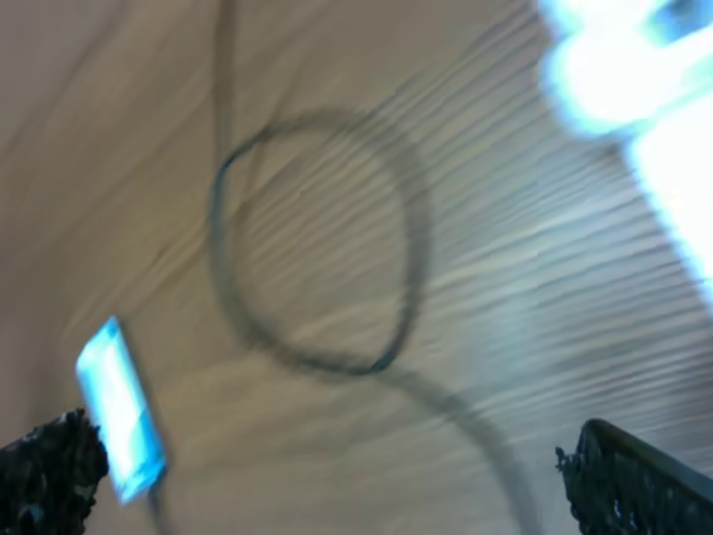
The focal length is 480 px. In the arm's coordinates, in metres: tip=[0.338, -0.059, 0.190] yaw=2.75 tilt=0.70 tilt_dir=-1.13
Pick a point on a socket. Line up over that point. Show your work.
Socket: at (712, 193)
Going straight down, the gripper lands at: (537, 335)
Gap right in the image ≈ 0.074 m
Gap up in the image ≈ 0.069 m
Image right, in the arm's axes = (cos(yaw), sin(yaw)) = (cos(2.75), sin(2.75)) = (-0.924, 0.382)
Image up, in the arm's axes = (-sin(yaw), cos(yaw)) = (-0.382, -0.924)
Move = gap right * image right + gap up * image up = 0.074 * (-0.924, 0.382) + 0.069 * (-0.382, -0.924) = (-0.095, -0.035) m
New position = tip + move = (0.338, -0.059) + (-0.095, -0.035) = (0.243, -0.094) m
Distance to move = sqrt((-0.095)^2 + (-0.035)^2) = 0.101 m
Lined up already (within 0.02 m)? 0.101 >= 0.02, so no
